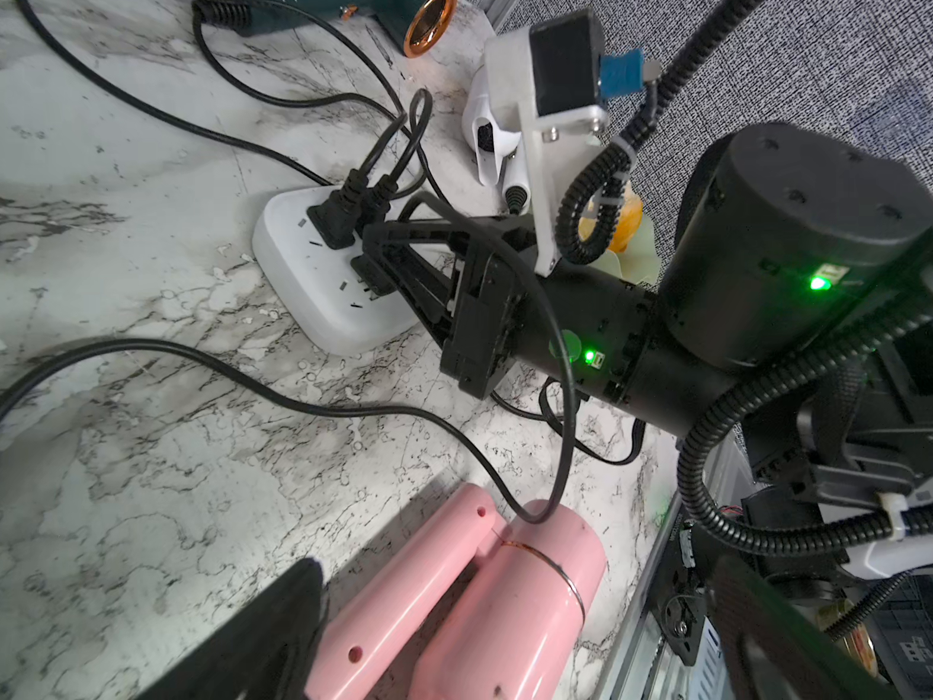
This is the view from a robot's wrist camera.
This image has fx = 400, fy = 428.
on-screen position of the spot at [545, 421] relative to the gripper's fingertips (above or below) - above
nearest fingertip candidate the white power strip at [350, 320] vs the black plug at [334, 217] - the white power strip
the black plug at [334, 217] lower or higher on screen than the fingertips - higher
